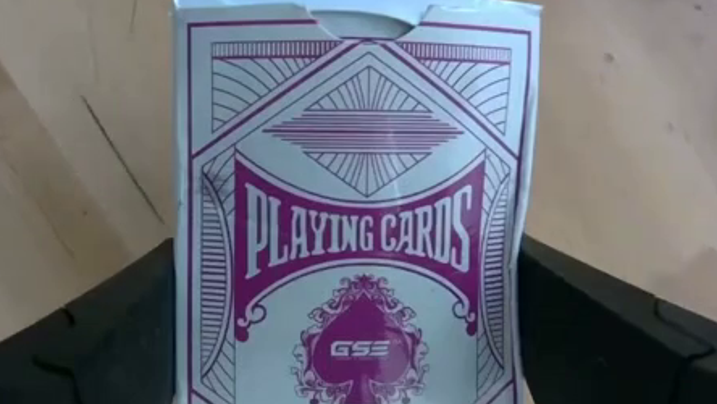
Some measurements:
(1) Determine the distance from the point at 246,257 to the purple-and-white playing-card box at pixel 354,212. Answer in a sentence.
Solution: That's roughly 1.9 cm.
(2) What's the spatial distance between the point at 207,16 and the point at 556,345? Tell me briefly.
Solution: About 7.6 cm, straight-line.
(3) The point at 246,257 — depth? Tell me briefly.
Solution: Depth: 8.5 cm.
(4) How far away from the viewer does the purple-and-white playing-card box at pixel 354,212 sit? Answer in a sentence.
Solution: That's 8.6 cm.
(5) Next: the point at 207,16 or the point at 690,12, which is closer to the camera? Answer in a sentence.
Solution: It's the point at 207,16.
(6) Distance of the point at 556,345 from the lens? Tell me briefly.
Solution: Close to 8.9 cm.
